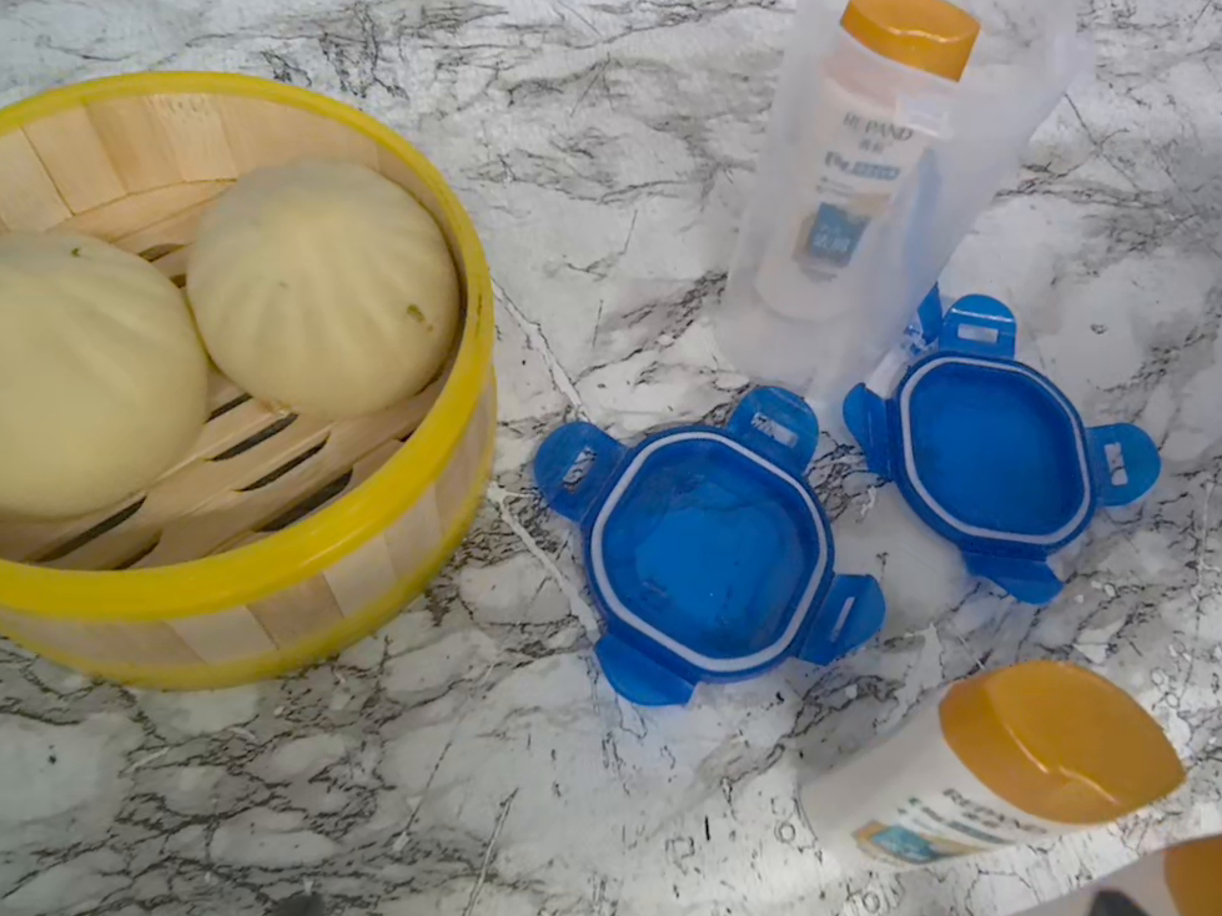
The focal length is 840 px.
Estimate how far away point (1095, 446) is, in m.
0.33
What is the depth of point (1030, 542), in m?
0.30
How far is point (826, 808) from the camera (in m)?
0.23
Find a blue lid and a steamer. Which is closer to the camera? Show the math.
Blue lid: at (708, 552), depth ≈ 28.3 cm
Steamer: at (139, 590), depth ≈ 18.6 cm
Comparison: 18.6 < 28.3
Answer: steamer
